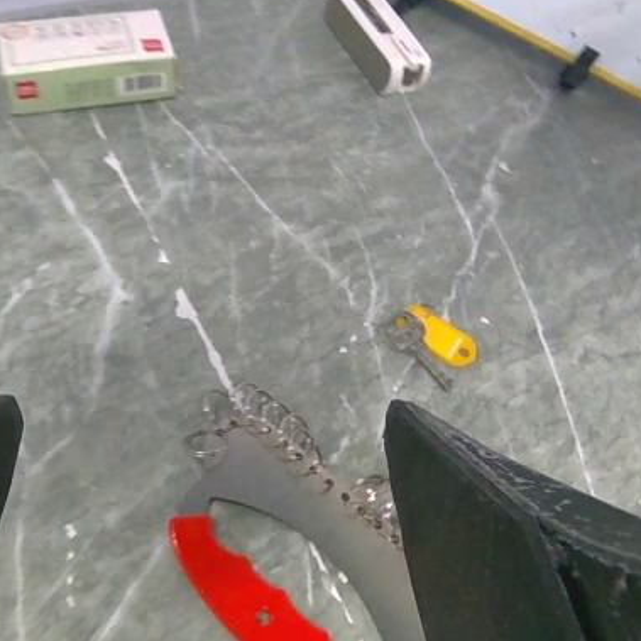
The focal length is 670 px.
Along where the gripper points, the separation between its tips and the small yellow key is 16cm.
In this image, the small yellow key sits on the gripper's right.
